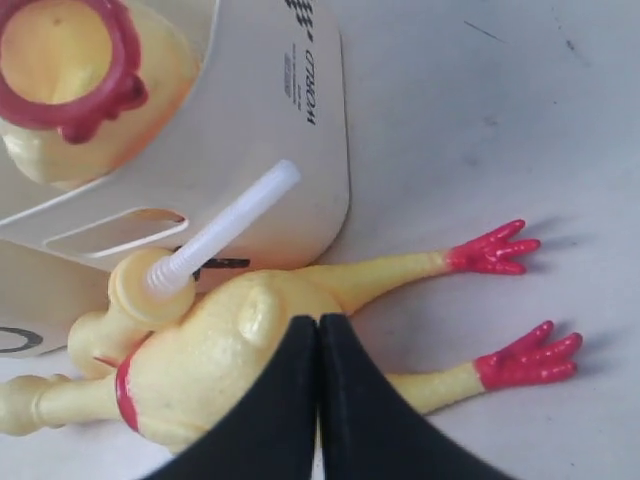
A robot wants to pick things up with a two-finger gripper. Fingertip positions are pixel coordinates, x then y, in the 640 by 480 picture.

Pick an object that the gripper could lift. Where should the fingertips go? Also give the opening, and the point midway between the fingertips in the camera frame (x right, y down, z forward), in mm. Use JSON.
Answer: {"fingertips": [[474, 335], [511, 419]], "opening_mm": 38, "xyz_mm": [78, 71, 224]}

